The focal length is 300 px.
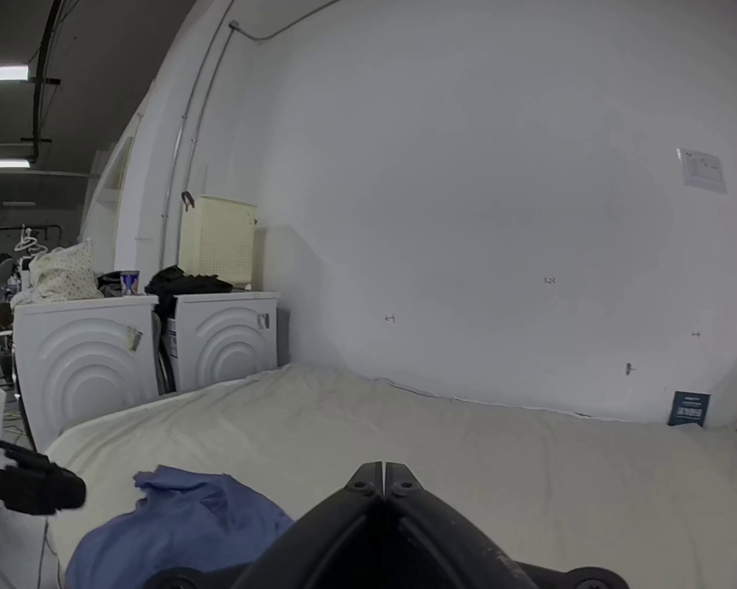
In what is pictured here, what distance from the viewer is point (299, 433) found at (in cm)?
68.8

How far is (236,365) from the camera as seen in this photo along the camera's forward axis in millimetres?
1281

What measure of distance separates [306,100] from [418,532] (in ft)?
6.862

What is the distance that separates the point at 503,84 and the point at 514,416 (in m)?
1.341

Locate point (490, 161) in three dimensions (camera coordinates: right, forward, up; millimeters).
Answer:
(476, 1080, 548)

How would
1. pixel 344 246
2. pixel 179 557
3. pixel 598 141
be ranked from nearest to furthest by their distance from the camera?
pixel 179 557 → pixel 598 141 → pixel 344 246

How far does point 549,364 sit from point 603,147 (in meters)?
0.870

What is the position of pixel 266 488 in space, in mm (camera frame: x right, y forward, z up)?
(-195, 455, -349)

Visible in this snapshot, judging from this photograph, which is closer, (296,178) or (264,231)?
(296,178)

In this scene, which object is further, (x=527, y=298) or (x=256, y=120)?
(x=256, y=120)

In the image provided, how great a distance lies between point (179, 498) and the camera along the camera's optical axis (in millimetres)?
371

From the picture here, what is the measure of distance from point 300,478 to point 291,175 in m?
1.618

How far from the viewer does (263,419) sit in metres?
0.748

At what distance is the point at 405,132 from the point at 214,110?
63.38 inches

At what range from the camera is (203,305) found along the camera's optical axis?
1139 millimetres

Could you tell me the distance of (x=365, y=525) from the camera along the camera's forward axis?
66mm

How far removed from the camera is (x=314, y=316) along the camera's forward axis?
5.065 ft

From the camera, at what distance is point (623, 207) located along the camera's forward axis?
2.624 feet

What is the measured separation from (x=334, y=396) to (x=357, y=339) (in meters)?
0.446

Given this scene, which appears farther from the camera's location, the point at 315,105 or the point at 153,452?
the point at 315,105

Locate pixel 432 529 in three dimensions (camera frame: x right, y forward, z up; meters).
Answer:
(0.015, 0.057, -0.057)

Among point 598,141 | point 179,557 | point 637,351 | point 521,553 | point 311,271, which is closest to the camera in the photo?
point 179,557

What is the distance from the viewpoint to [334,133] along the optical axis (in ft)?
4.962
